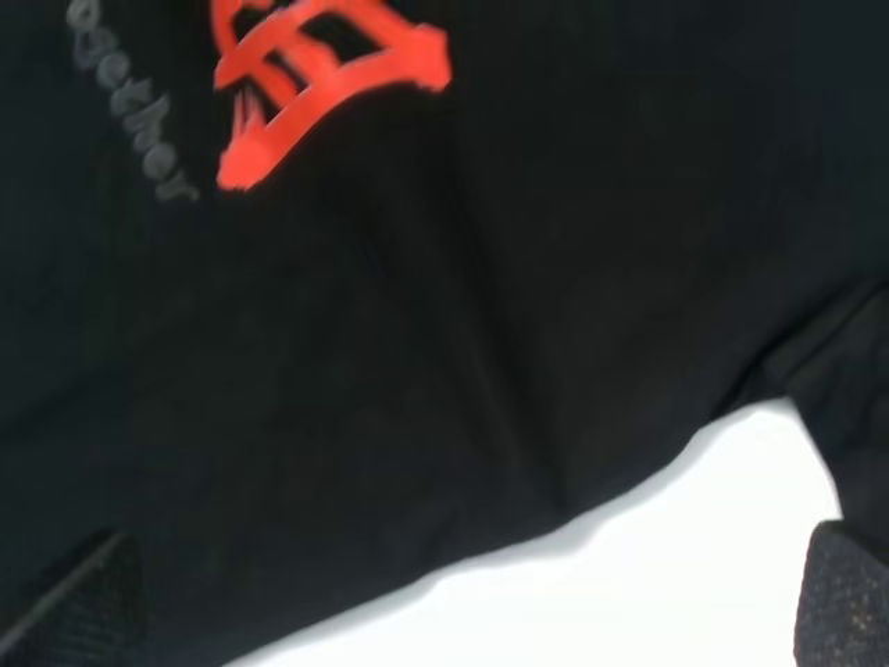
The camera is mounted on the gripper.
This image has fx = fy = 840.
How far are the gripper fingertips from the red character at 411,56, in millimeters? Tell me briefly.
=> Straight-line range from the fingertips to the red character at 411,56: 128 mm.
